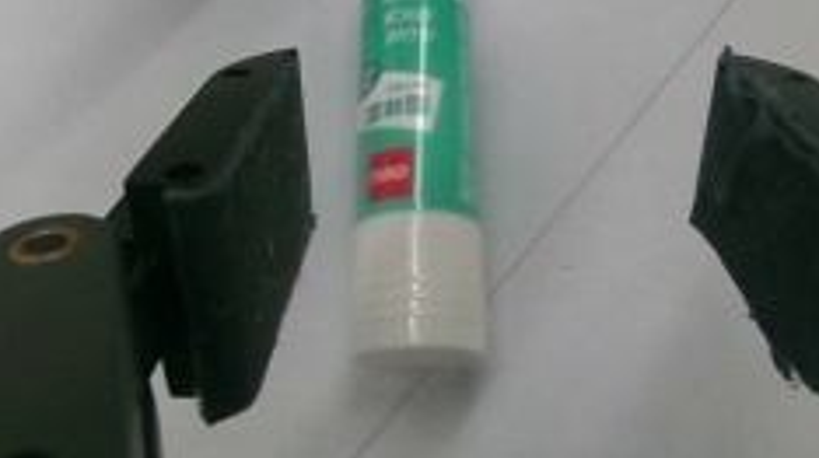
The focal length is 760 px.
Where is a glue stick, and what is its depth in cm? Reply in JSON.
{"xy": [414, 239], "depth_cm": 13.9}
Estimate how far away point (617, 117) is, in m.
0.179
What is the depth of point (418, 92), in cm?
15.1
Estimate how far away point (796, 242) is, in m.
0.085
